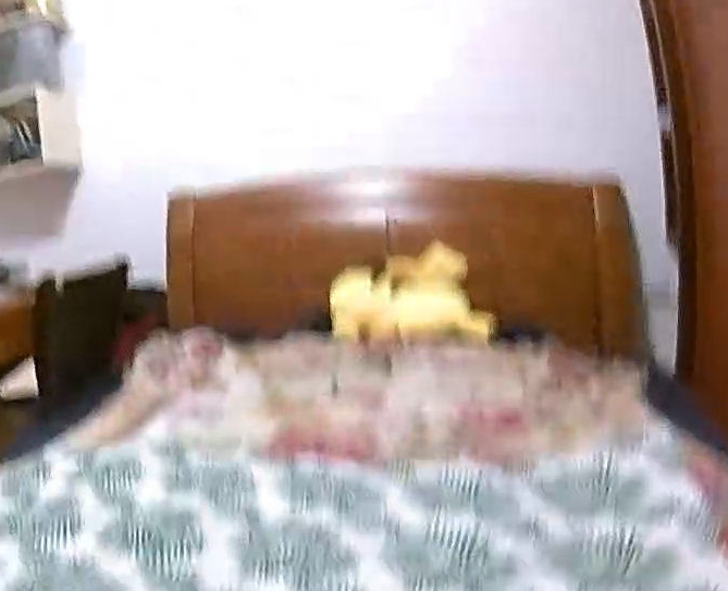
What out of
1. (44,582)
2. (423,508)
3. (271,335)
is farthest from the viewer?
(271,335)

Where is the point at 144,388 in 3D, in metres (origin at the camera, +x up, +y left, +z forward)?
(-0.211, 0.512, 1.502)

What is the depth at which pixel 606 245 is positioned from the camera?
6.242ft

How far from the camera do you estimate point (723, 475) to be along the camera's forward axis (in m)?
0.819

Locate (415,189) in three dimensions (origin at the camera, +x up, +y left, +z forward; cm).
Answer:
(31.1, -15.8, 196.9)

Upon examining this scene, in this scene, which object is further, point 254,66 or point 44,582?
point 254,66

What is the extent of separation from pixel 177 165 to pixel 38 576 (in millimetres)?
1627

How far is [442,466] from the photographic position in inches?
41.10

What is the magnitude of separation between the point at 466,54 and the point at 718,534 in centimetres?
162.0

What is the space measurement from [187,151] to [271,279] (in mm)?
514

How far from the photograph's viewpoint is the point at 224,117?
6.759 feet

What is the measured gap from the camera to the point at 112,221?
83.59 inches

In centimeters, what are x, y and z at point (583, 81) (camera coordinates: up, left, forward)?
(68.2, -70.2, 194.2)

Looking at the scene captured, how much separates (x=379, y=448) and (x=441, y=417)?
231 millimetres

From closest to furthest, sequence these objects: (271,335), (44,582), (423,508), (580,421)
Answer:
(44,582) → (423,508) → (580,421) → (271,335)

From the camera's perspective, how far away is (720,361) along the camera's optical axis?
1.397 metres

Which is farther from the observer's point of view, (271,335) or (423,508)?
(271,335)

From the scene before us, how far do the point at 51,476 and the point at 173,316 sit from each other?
104.1cm

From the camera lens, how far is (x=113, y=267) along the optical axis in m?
1.655

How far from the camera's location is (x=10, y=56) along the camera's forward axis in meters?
1.908

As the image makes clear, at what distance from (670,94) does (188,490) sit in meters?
1.472

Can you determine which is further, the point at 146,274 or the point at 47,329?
the point at 146,274

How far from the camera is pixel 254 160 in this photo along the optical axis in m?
2.065
